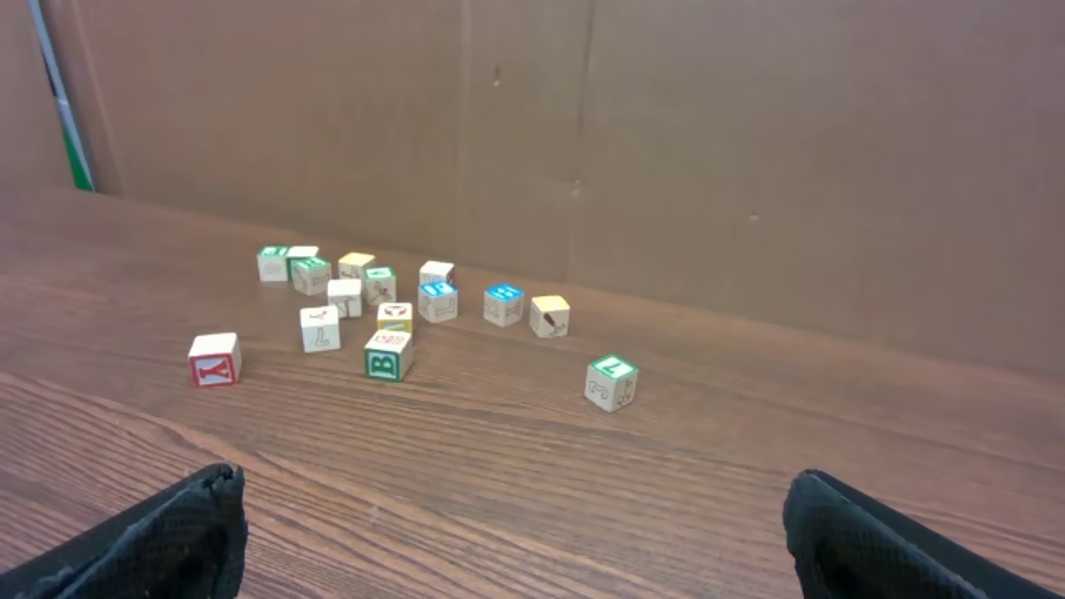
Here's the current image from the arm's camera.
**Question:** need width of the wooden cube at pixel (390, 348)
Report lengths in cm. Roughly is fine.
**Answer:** ~4 centimeters

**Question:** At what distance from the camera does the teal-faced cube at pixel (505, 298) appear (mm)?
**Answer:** ~531 millimeters

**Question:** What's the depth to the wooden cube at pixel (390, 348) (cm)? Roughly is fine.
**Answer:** ~43 centimeters

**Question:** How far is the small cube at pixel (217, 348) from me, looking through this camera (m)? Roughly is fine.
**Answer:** ~0.42 meters

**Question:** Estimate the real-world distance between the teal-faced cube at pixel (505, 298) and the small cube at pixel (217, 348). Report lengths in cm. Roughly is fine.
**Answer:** ~25 centimeters

